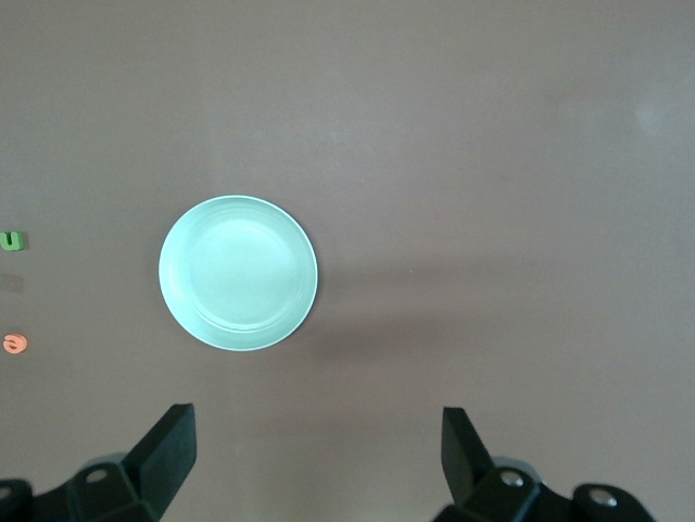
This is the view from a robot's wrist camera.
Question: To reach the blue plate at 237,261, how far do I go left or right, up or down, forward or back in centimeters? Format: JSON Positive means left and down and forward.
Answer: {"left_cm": 13.2, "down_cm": -1.7, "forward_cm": 38.8}

